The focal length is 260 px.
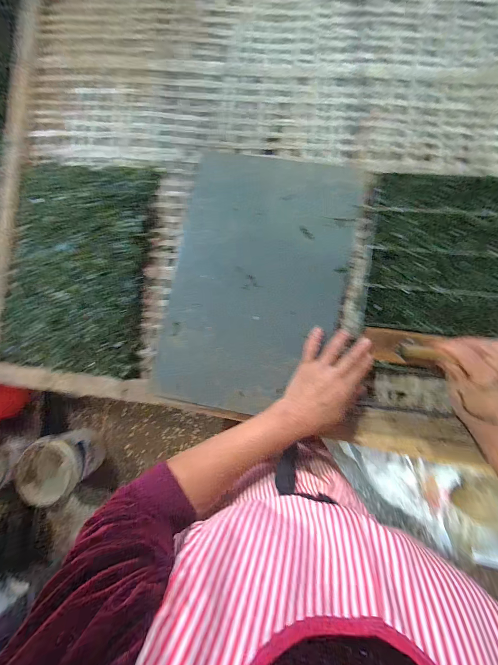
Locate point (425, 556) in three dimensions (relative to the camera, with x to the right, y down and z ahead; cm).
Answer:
(15.8, 20.0, 23.6)

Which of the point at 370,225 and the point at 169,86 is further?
the point at 169,86

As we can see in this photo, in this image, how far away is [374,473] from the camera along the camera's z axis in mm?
751

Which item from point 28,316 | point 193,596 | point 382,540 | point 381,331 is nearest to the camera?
point 193,596

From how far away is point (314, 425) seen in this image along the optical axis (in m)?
0.358

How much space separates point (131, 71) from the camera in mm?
485

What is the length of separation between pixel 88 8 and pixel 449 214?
764mm

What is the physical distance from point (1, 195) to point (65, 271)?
0.662 feet

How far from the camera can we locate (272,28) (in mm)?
473

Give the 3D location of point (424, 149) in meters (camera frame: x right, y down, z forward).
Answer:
(0.287, -0.299, 0.431)

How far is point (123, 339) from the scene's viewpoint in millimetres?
453

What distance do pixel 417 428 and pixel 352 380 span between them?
0.154m

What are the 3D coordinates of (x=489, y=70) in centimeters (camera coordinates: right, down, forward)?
(39.2, -42.7, 43.0)

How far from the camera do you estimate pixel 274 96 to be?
46.1 cm

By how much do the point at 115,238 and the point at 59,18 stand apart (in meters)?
0.472

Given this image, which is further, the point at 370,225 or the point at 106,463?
the point at 106,463

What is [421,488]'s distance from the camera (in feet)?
2.036

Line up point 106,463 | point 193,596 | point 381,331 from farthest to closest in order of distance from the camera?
point 106,463, point 381,331, point 193,596

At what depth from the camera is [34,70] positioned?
0.507 m

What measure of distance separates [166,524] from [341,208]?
1.604 ft

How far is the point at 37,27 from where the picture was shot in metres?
0.511

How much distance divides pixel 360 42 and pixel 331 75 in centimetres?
7.9

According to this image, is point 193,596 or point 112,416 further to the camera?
point 112,416
